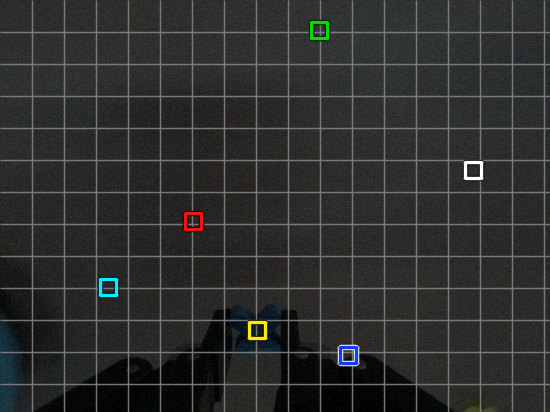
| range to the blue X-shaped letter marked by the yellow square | 14.9cm. |
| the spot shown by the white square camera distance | 20.8cm. |
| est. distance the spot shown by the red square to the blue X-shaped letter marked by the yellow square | 9.8cm. |
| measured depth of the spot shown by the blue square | 26.1cm. |
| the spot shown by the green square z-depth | 18.2cm. |
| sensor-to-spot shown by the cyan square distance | 23.9cm. |
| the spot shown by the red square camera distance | 22.1cm. |
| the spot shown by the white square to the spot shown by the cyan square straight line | 26.1cm. |
